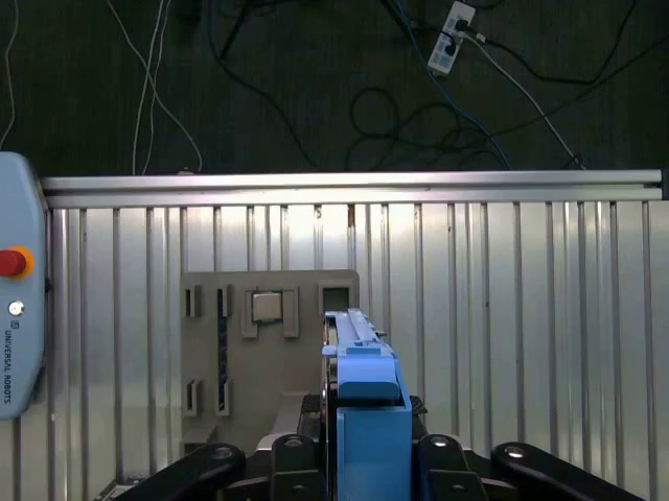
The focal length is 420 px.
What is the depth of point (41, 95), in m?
1.343
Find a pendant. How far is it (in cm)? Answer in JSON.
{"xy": [16, 304], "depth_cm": 45.2}
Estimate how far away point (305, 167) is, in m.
1.340
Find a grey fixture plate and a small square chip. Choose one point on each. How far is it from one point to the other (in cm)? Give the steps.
Grey fixture plate: at (210, 356), depth ≈ 48.1 cm
Small square chip: at (267, 306), depth ≈ 47.5 cm
Difference across the image ≈ 8.9 cm
Depth difference = 48.1 − 47.5 = 0.6 cm
Straight-line distance = √(difference across the image² + depth difference²) = √(8.9² + 0.6²) = 8.9 cm
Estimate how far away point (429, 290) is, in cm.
49.7
